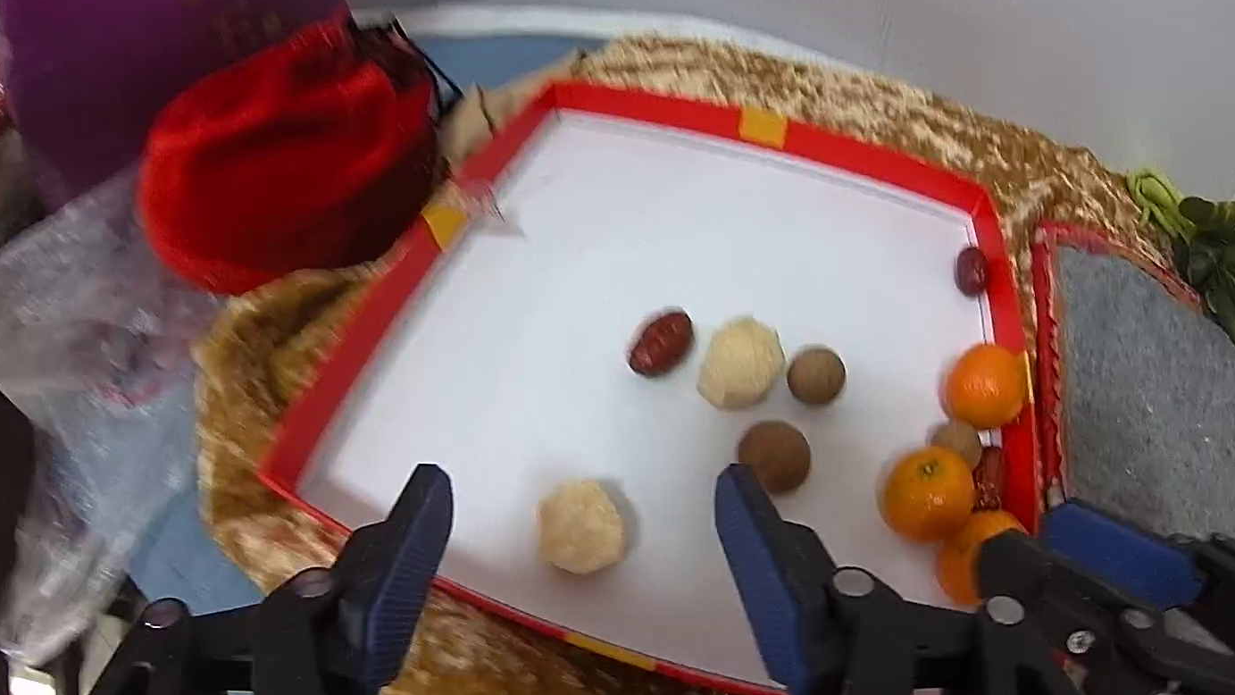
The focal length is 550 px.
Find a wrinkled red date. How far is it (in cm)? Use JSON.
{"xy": [666, 337], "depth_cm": 19.9}
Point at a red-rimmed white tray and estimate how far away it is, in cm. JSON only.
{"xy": [483, 356], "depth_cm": 21.6}
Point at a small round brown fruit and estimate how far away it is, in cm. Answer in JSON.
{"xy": [776, 449], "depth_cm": 16.8}
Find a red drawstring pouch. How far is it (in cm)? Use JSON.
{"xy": [299, 155], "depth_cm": 21.3}
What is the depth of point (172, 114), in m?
0.215
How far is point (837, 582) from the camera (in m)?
0.075
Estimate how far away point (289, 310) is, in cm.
20.7
